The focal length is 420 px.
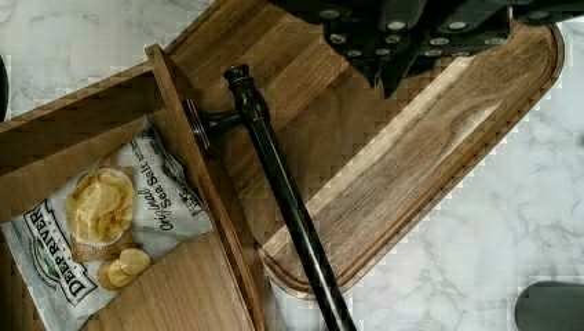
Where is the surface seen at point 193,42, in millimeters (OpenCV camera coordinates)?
(-114, -129, 461)

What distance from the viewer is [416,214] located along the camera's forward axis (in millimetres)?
423

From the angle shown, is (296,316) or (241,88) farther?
(296,316)

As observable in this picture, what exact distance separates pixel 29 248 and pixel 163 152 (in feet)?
0.51

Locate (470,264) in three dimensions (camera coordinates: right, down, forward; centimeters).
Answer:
(17.2, 10.3, 42.6)

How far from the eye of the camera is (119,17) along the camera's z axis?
47.3 centimetres

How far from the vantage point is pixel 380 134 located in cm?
43.7

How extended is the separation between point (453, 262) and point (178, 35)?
376mm

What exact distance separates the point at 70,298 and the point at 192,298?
0.10 m

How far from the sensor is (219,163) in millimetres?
405

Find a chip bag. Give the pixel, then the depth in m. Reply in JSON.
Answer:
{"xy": [102, 228], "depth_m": 0.377}

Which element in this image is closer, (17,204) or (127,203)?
(127,203)

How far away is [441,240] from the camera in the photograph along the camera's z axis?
43.1cm

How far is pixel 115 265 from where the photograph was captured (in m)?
0.38

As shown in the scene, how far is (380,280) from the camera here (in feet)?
1.41

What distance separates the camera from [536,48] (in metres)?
0.44

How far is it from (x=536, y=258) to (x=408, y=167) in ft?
0.51

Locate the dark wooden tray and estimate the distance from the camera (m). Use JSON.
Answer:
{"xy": [412, 157], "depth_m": 0.433}
